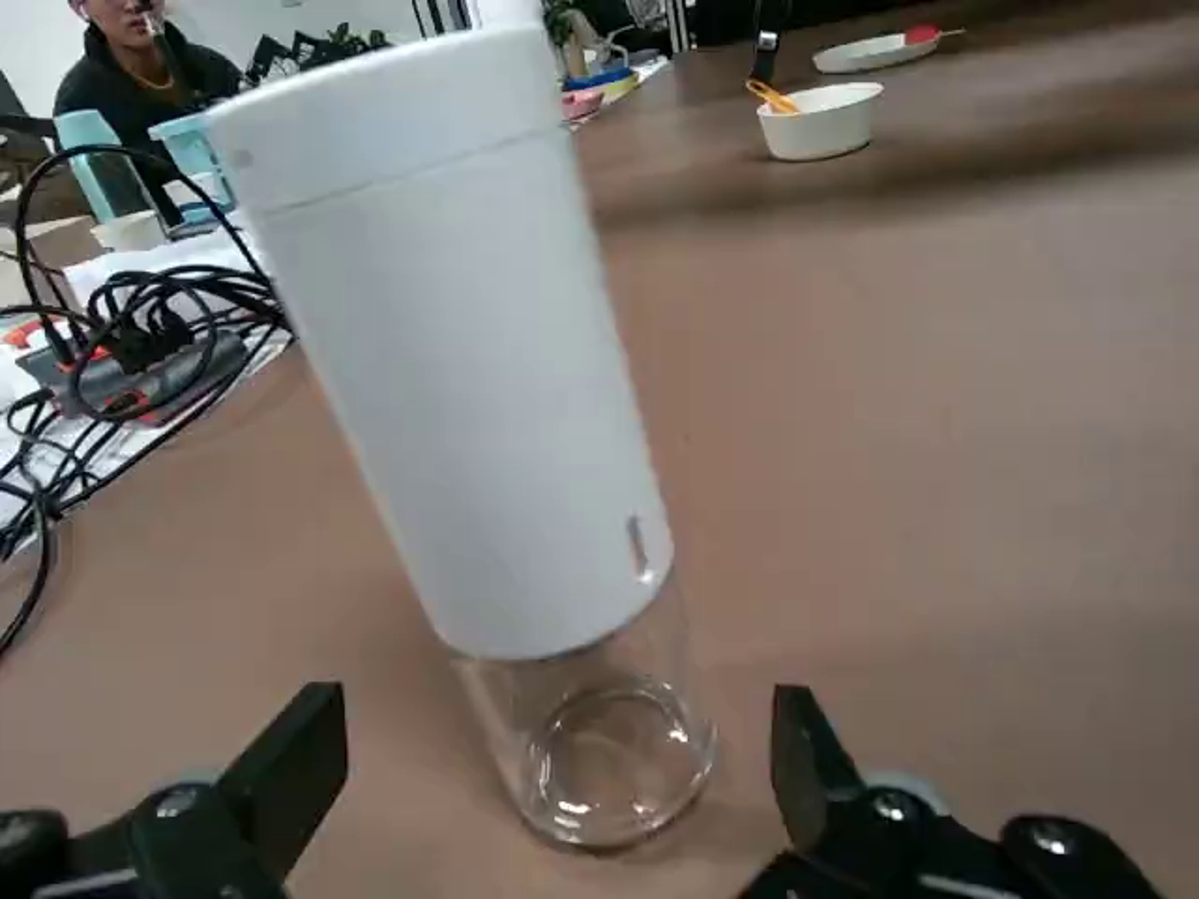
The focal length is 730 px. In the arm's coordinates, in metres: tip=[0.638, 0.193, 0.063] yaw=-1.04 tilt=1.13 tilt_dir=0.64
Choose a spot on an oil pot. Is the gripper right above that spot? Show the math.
Oil pot: at (508, 411)
Where the gripper would land: (564, 695)
Offset right in the image: about 0.007 m (measured in the arm's xy plane; from this camera angle, the point appears left of the landing spot)
Offset up in the image: about 0.008 m
Image right, in the arm's axes = (cos(yaw), sin(yaw)) = (cos(-1.04), sin(-1.04)) = (0.506, -0.862)
Image up, in the arm's axes = (-sin(yaw), cos(yaw)) = (0.862, 0.506)
Move = offset right * image right + offset up * image up = 0.007 * (0.506, -0.862) + 0.008 * (0.862, 0.506) = (0.010, -0.002) m
New position = tip + move = (0.638, 0.193) + (0.010, -0.002) = (0.648, 0.191) m
Distance to move = sqrt(0.010^2 + (-0.002)^2) = 0.010 m
Lined up (within 0.02 m)? 0.010 < 0.02, so yes
